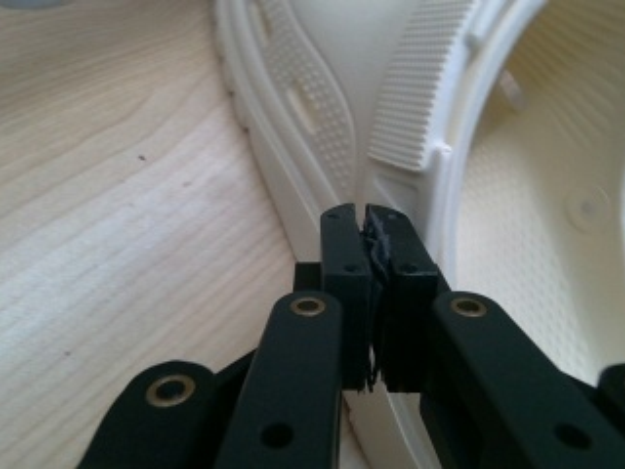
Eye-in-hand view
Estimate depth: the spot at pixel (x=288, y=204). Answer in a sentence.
The spot at pixel (x=288, y=204) has a depth from the camera of 0.149 m.
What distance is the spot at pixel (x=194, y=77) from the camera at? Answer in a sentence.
In this image, the depth of the spot at pixel (x=194, y=77) is roughly 0.162 m.
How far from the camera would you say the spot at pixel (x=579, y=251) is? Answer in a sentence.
In this image, the depth of the spot at pixel (x=579, y=251) is roughly 0.170 m.
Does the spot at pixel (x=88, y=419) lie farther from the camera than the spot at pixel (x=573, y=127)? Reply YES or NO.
NO.
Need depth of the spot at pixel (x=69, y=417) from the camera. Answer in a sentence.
Along the camera's viewing axis, the spot at pixel (x=69, y=417) is 0.118 m out.
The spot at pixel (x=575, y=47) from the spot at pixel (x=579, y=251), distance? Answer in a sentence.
The spot at pixel (x=579, y=251) lies at a distance from the spot at pixel (x=575, y=47) of about 0.078 m.
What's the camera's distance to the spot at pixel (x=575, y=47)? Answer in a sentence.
From where the picture was taken, the spot at pixel (x=575, y=47) is about 0.152 m away.
